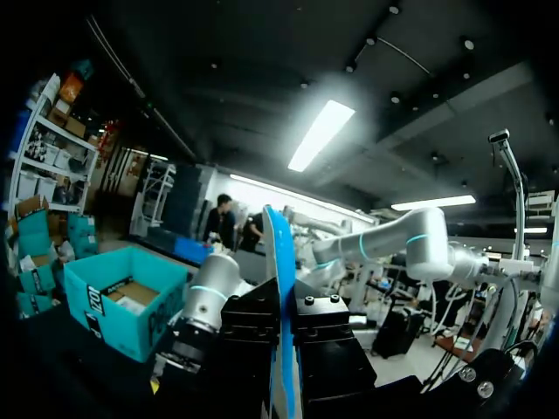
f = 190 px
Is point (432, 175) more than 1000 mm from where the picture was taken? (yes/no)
yes
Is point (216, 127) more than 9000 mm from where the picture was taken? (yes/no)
no
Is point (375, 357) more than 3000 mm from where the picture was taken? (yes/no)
no
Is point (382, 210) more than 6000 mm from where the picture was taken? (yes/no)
no
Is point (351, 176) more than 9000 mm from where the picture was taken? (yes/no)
no
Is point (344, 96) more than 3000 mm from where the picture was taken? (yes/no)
no
